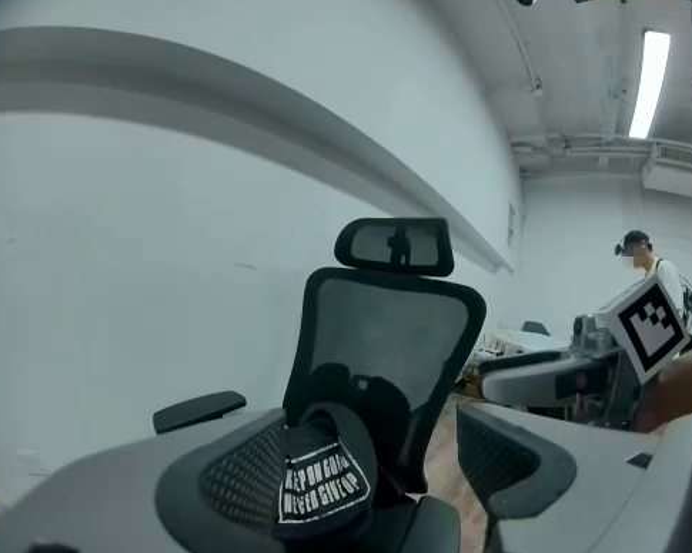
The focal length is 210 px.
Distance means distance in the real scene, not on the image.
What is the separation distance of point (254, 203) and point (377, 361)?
55.4 centimetres

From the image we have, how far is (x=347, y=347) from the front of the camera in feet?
1.843

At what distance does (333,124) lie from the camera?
24.17 inches

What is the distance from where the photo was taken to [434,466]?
32.93 inches

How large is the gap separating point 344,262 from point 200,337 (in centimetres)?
46.1

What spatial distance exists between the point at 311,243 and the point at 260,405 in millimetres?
581

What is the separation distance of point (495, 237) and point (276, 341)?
202.0 cm

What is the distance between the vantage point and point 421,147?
0.838 metres

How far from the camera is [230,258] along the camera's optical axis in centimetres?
57.3

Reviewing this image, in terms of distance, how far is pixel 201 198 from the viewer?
509 mm

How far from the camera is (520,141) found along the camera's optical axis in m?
2.076

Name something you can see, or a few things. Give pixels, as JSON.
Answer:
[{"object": "bag", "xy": [320, 478]}]

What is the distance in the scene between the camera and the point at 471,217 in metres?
1.274

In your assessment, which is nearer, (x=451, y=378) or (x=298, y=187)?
(x=451, y=378)

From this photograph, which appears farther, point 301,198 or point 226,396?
point 301,198

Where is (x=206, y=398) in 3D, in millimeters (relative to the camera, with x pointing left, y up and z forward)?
(381, -308, 472)

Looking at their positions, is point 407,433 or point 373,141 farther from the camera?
point 373,141

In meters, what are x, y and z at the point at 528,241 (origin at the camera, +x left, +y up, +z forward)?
(-2.740, 0.621, 2.620)
